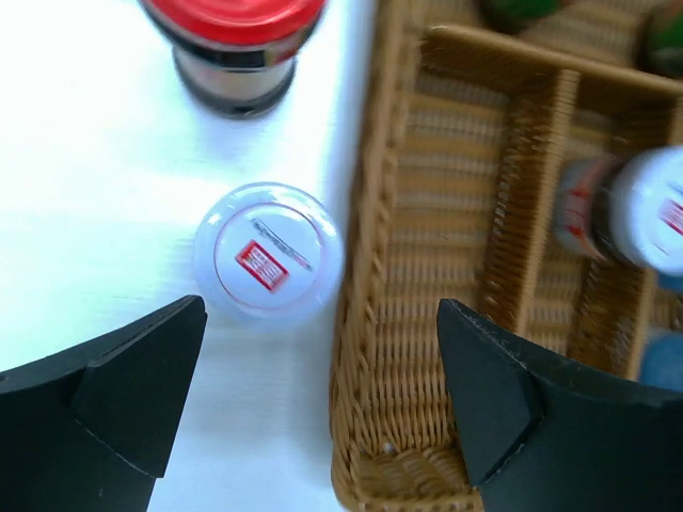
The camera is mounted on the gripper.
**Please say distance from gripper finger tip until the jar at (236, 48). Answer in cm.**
8.7

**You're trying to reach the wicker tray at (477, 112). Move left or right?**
right

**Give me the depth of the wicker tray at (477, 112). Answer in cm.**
27.1

